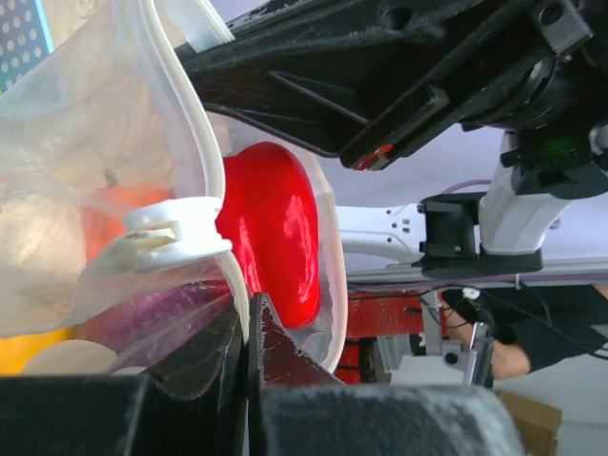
Which of the spot at pixel (250, 42) and the spot at pixel (260, 358) is the camera farther from?
the spot at pixel (250, 42)
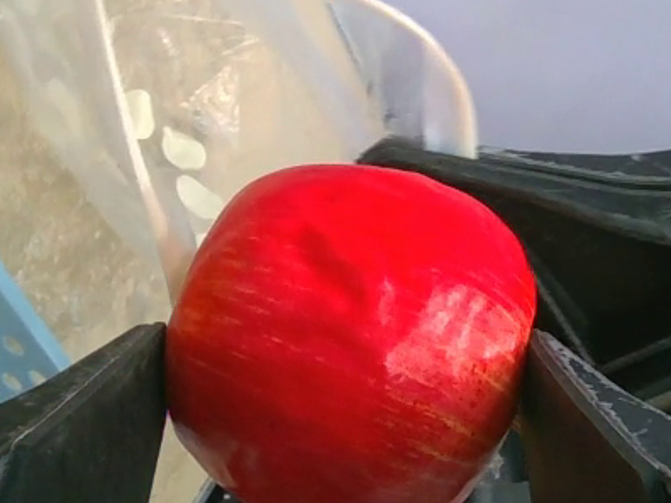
Which of the spot at pixel (612, 121) and the spot at pixel (419, 348) is the camera farther from?
the spot at pixel (612, 121)
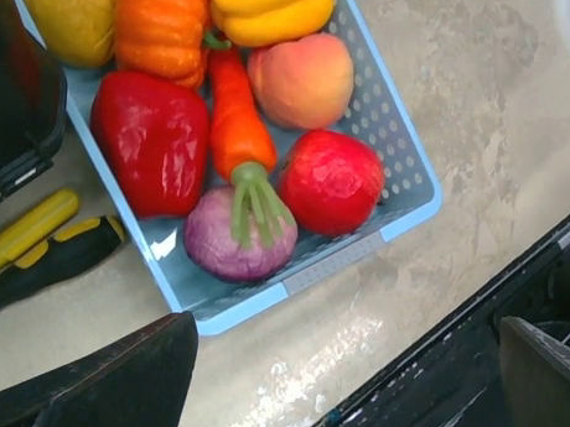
Which of the spot at pixel (325, 348) and the spot at pixel (499, 258) is the camera farther from?
the spot at pixel (499, 258)
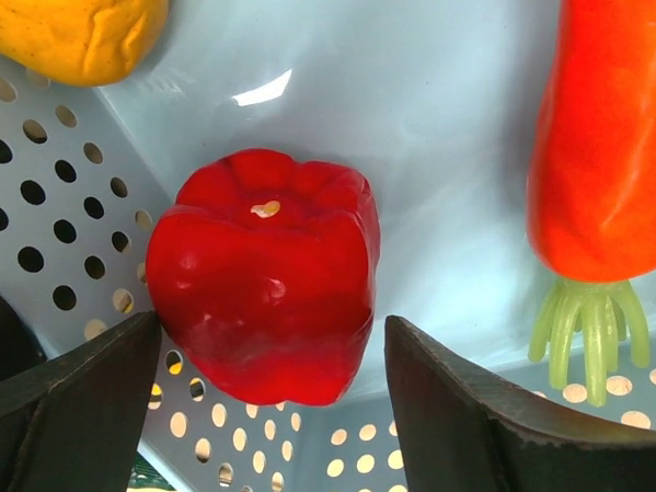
Which of the spot at pixel (457, 258) and the spot at pixel (544, 431) is the camera farther from?
the spot at pixel (457, 258)
